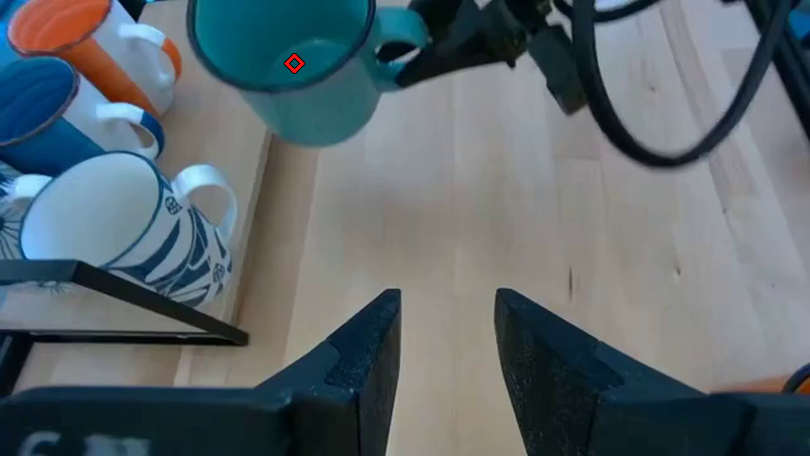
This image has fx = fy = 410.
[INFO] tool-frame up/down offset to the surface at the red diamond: up 0.068 metres
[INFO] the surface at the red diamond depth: 0.273 metres
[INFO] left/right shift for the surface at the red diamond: left 0.087 metres
